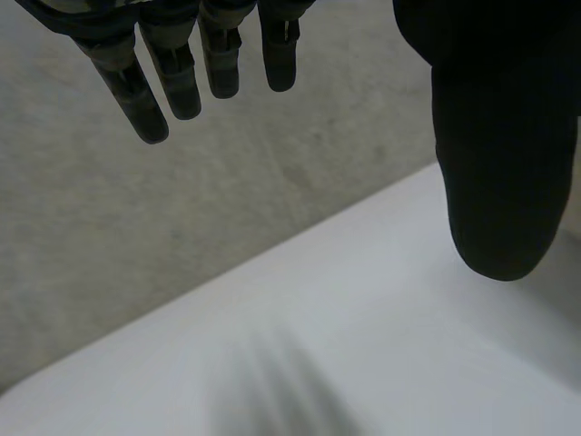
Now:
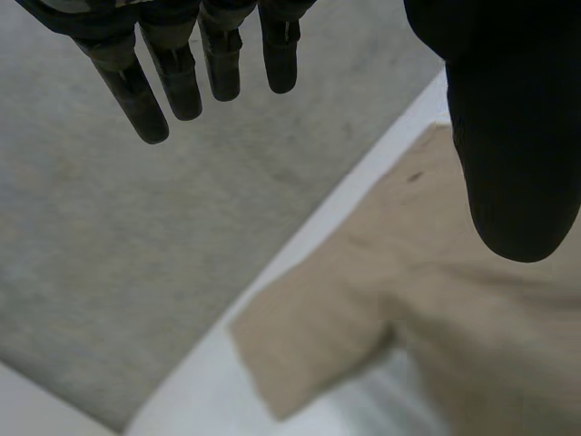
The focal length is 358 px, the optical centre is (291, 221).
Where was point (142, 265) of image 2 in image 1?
[98, 211]
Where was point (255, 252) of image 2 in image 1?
[232, 244]
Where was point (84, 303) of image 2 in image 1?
[10, 230]
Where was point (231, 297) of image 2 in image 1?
[185, 285]
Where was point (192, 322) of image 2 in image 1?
[130, 298]
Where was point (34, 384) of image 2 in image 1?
out of view
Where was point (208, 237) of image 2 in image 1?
[186, 208]
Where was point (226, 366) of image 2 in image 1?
[148, 367]
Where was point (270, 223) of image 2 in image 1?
[261, 220]
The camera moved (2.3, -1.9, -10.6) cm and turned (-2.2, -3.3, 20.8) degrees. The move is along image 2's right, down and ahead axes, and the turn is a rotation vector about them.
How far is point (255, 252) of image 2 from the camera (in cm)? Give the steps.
Match in image 1: (232, 244)
Lens distortion: small
Without the rotation = (232, 244) rotated by (2.2, 3.3, -20.8) degrees = (262, 246)
Parallax in x = 262 − 255 = 7 px, too small to triangulate
Depth ≈ 75.2 cm
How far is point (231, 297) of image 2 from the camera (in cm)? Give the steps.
Match in image 1: (185, 285)
Lens distortion: small
Without the rotation = (185, 285) rotated by (2.2, 3.3, -20.8) degrees = (234, 299)
Parallax in x = 234 − 231 = 3 px, too small to triangulate
Depth ≈ 74.0 cm
